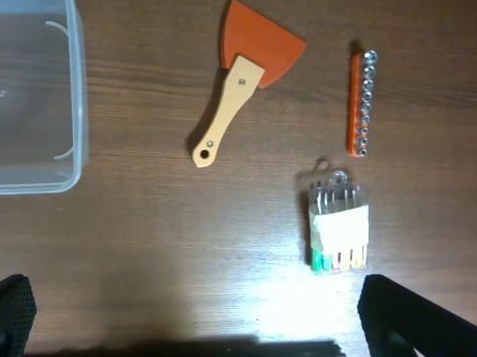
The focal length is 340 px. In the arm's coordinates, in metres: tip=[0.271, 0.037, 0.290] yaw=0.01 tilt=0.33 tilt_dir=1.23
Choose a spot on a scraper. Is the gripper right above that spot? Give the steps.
Scraper: at (242, 86)
Going straight down, the gripper lands at: (162, 168)
Gap right in the image: about 0.087 m
Gap up in the image: about 0.092 m
Image right, in the arm's axes = (cos(yaw), sin(yaw)) = (cos(0.01), sin(0.01)) = (1.000, 0.010)
Image up, in the arm's axes = (-sin(yaw), cos(yaw)) = (-0.010, 1.000)
Move = gap right * image right + gap up * image up = 0.087 * (1.000, 0.010) + 0.092 * (-0.010, 1.000) = (0.086, 0.093) m
Target = tip + move = (0.271, 0.037) + (0.086, 0.093) = (0.357, 0.130) m
Distance to move = sqrt(0.086^2 + 0.093^2) = 0.127 m
Lined up (within 0.02 m)? 0.127 >= 0.02, so no
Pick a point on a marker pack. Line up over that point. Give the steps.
Marker pack: at (341, 227)
Going straight down, the gripper lands at: (162, 168)
Gap right in the image: about 0.207 m
Gap up in the image: about -0.068 m
Image right, in the arm's axes = (cos(yaw), sin(yaw)) = (cos(0.01), sin(0.01)) = (1.000, 0.010)
Image up, in the arm's axes = (-sin(yaw), cos(yaw)) = (-0.010, 1.000)
Move = gap right * image right + gap up * image up = 0.207 * (1.000, 0.010) + (-0.068) * (-0.010, 1.000) = (0.208, -0.066) m
Target = tip + move = (0.271, 0.037) + (0.208, -0.066) = (0.479, -0.029) m
Distance to move = sqrt(0.208^2 + (-0.066)^2) = 0.218 m
Already lined up (within 0.02 m)? 0.218 >= 0.02, so no
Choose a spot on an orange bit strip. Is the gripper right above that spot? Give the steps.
Orange bit strip: at (361, 101)
Going straight down, the gripper lands at: (162, 168)
Gap right in the image: about 0.231 m
Gap up in the image: about 0.079 m
Image right, in the arm's axes = (cos(yaw), sin(yaw)) = (cos(0.01), sin(0.01)) = (1.000, 0.010)
Image up, in the arm's axes = (-sin(yaw), cos(yaw)) = (-0.010, 1.000)
Move = gap right * image right + gap up * image up = 0.231 * (1.000, 0.010) + 0.079 * (-0.010, 1.000) = (0.230, 0.081) m
Target = tip + move = (0.271, 0.037) + (0.230, 0.081) = (0.501, 0.118) m
Distance to move = sqrt(0.230^2 + 0.081^2) = 0.244 m
Lined up (within 0.02 m)? 0.244 >= 0.02, so no
